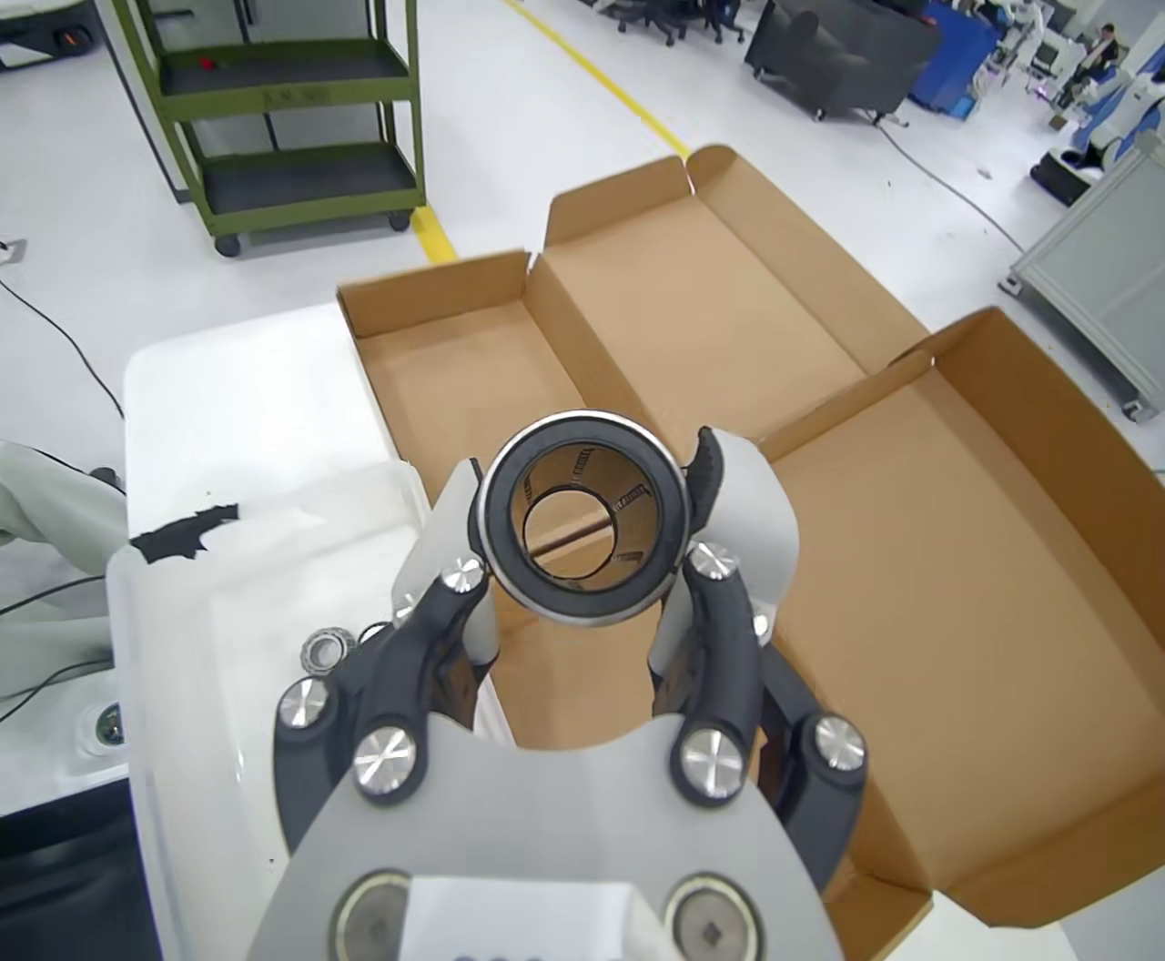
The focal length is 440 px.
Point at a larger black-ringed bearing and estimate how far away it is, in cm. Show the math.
Location: (601, 455)
Opposite edges: (541, 615), (624, 418)
Span in pixels = √((624 − 541)² + (615 − 418)²) = 214 px
Physical span ≈ 4.9 cm
Depth = focal length × physical span ÷ span in pixels = 440 × 4.9 ÷ 214 = 10.1 cm
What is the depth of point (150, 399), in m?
0.410
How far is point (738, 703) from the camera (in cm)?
6.4
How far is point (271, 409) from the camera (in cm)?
42.3
